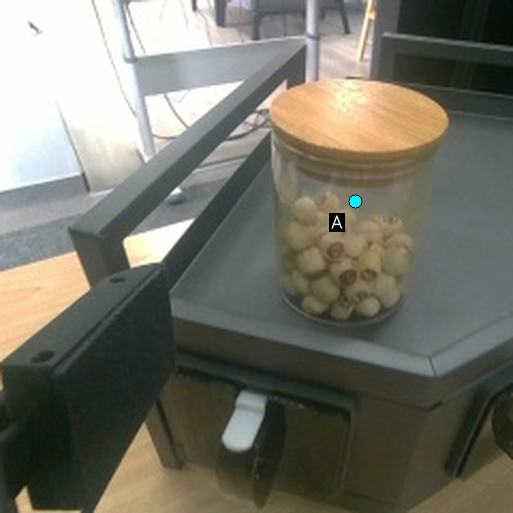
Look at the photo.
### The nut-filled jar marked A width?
55 mm

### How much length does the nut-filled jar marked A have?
93 mm

